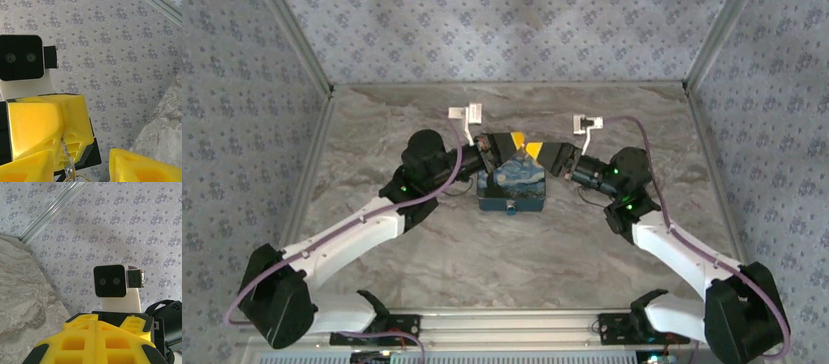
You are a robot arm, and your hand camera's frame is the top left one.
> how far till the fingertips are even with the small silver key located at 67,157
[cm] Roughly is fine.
~1 centimetre
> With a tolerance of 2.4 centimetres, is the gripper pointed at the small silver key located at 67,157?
Yes
